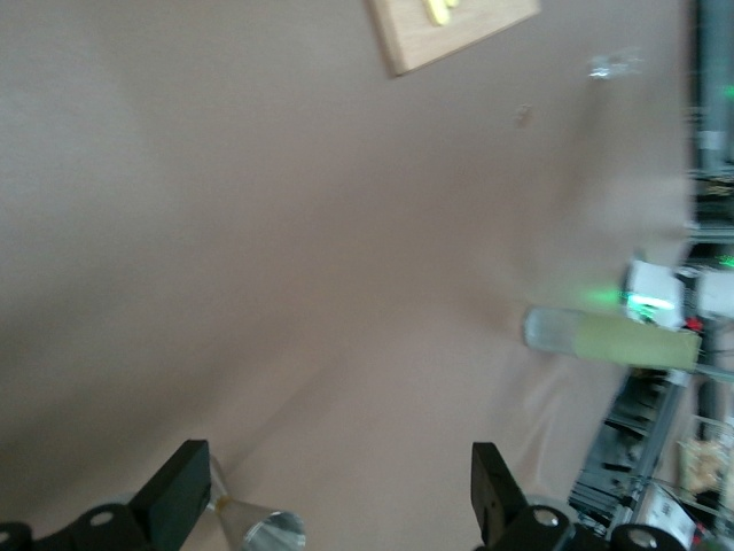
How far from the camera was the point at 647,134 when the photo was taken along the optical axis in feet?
3.781

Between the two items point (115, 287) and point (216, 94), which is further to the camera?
point (216, 94)

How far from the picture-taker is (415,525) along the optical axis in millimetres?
562

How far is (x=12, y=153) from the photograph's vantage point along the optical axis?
0.258m

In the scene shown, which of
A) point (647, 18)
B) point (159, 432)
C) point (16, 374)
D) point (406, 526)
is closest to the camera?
point (16, 374)

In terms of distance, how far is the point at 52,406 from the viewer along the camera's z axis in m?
0.280

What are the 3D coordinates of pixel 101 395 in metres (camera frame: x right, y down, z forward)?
(-0.184, 0.078, 0.300)

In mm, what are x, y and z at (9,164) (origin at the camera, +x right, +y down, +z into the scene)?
(-211, -68, 257)

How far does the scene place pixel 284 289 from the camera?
1.306ft

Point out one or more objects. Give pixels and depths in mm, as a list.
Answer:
- jigger (258, 532): 278 mm

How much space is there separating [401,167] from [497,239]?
225 millimetres

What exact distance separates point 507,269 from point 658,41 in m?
0.949

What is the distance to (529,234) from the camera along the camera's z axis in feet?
2.366

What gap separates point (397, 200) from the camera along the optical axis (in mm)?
493

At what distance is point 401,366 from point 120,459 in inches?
11.80

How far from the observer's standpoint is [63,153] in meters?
0.275

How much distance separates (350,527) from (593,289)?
0.727m

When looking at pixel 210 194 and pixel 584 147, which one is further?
pixel 584 147
